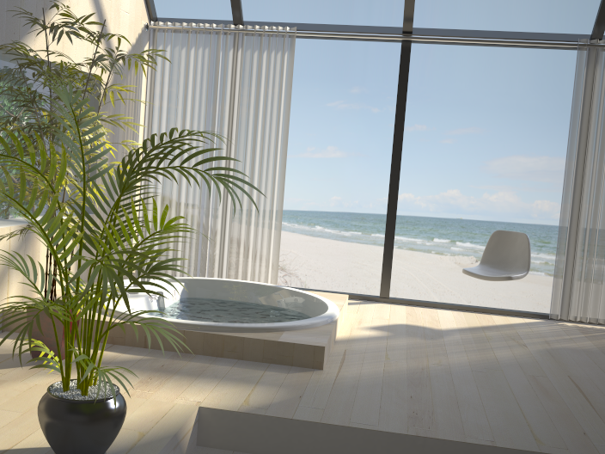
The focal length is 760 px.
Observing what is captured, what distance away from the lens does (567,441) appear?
10.5 ft

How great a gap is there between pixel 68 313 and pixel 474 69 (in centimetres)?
1438

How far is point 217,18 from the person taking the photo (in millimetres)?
15425

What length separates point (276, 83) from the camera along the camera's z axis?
5.97 metres

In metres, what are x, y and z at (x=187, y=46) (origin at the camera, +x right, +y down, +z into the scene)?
(-0.92, -1.45, 6.07)

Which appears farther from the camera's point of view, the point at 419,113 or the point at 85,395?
the point at 419,113

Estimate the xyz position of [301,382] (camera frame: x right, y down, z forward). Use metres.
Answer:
(-0.01, 0.76, 3.72)

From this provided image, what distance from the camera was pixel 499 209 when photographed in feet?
52.1

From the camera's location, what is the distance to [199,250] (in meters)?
6.16

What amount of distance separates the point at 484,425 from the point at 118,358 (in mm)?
1805

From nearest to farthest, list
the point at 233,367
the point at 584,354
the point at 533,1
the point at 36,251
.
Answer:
the point at 233,367 → the point at 36,251 → the point at 584,354 → the point at 533,1

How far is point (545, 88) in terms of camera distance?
15493mm

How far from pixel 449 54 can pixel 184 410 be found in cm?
1388

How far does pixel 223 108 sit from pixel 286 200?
10166 millimetres

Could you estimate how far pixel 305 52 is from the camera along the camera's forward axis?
627 inches

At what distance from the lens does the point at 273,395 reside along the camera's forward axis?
3466 millimetres

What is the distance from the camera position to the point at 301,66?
15947 mm

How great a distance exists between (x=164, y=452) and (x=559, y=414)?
1.87 meters

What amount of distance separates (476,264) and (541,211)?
5.49ft

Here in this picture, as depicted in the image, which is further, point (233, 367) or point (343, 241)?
point (343, 241)

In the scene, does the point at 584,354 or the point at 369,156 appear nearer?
the point at 584,354

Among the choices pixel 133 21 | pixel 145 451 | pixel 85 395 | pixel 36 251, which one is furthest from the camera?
pixel 133 21

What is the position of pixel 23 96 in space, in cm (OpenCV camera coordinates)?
(-137, -64, 367)
